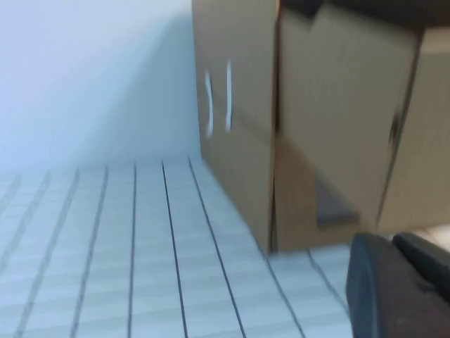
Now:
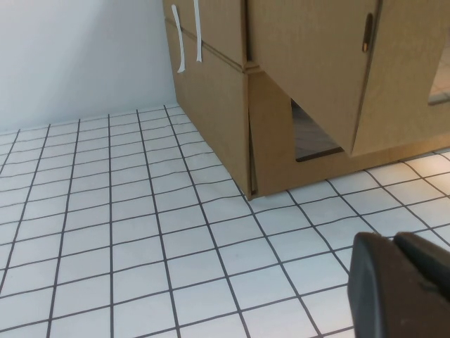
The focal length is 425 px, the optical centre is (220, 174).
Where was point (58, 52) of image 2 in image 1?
[96, 103]
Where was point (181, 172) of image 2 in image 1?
[201, 222]
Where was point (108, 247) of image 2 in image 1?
[128, 290]
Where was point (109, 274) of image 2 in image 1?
[127, 317]
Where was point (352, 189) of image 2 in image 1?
hidden
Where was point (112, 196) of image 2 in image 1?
[134, 242]
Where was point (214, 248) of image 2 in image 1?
[231, 300]
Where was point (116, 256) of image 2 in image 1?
[135, 299]
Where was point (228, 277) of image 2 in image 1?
[244, 330]
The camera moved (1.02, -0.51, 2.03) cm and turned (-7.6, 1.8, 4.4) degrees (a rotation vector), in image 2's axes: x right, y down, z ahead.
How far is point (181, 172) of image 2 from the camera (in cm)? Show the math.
Match in image 1: (201, 222)
Lens distortion: small
Corrected for the turn = (201, 222) rotated by (7.6, -1.8, -4.4) degrees = (189, 167)
Parallax in x = 189 − 181 = 8 px, too small to triangulate
Depth ≈ 52.8 cm
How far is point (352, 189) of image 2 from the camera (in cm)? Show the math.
Match in image 1: hidden, so can't triangulate
Depth ≈ 45.8 cm
